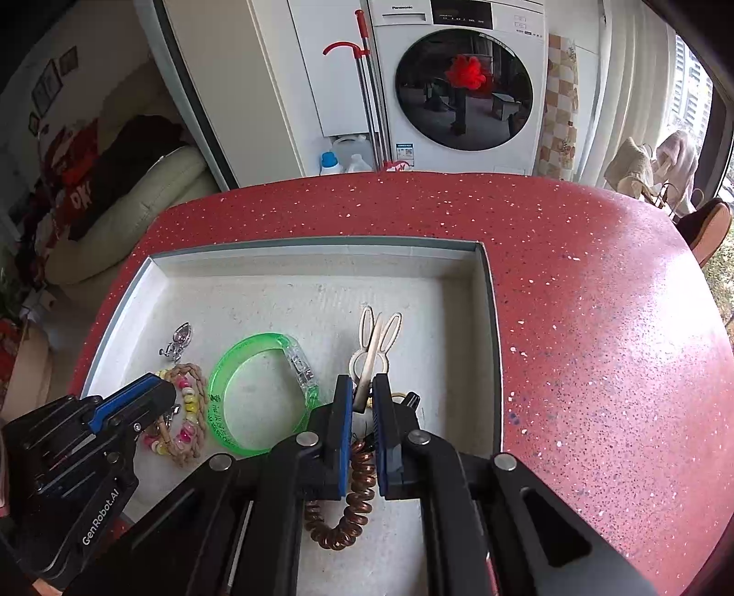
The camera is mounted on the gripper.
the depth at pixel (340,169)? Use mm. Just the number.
968
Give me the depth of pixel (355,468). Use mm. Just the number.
109
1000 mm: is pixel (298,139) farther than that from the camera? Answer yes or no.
no
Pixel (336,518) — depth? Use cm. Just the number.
11.2
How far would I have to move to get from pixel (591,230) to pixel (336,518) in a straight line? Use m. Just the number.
0.301
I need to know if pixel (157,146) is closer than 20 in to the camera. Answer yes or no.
no
